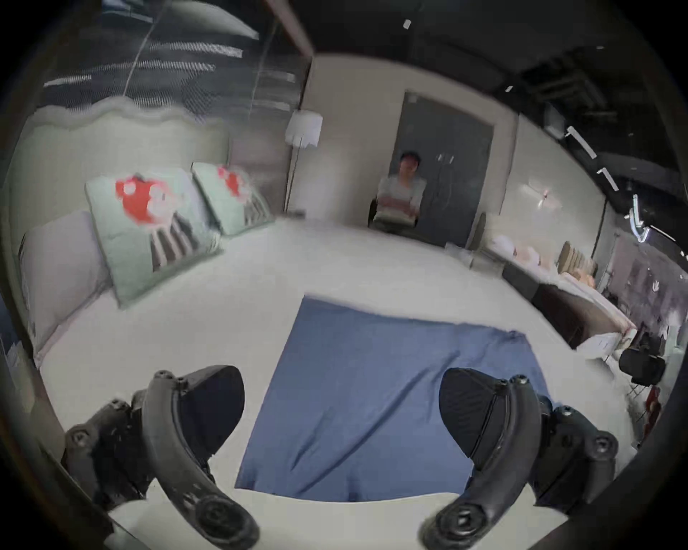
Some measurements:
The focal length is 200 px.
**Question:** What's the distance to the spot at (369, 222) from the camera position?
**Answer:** Around 186.9 cm.

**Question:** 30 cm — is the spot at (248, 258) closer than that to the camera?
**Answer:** No.

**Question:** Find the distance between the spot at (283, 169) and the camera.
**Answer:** Around 230.3 cm.

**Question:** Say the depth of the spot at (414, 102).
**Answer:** Around 201.0 cm.

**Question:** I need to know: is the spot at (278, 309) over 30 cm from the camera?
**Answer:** Yes.

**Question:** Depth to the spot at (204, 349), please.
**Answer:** Around 29.2 cm.

